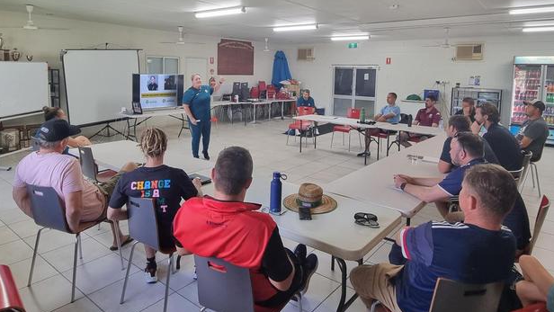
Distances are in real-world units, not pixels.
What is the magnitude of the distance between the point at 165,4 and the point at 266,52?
714 centimetres

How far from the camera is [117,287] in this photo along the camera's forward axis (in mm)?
2691

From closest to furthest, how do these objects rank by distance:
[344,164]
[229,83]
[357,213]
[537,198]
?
1. [357,213]
2. [537,198]
3. [344,164]
4. [229,83]

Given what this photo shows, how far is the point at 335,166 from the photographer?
6.38m

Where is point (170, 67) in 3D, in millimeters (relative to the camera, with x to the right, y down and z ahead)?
(-2858, -2364, 10091)

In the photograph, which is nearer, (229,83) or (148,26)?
(148,26)

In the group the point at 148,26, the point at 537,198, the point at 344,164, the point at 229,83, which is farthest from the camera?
the point at 229,83

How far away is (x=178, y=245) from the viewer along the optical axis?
2.18 metres

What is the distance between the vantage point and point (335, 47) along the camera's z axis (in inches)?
481

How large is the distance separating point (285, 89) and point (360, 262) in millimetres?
10936

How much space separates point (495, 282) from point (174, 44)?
9.79 m

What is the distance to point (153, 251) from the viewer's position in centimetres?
277

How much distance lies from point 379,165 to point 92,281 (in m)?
2.57

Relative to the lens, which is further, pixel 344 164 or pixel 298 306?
pixel 344 164

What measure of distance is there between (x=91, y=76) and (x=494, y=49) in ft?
30.8

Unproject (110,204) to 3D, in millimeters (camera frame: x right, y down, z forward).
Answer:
(-1017, 296, 2292)

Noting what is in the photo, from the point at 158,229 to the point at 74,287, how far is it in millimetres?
842

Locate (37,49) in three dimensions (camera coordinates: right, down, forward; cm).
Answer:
(-465, -206, 729)

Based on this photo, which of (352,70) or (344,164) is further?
(352,70)

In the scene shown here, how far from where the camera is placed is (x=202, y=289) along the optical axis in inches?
68.1

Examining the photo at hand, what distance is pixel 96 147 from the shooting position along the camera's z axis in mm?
4088

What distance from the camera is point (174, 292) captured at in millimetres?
2634

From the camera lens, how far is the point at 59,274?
283 centimetres
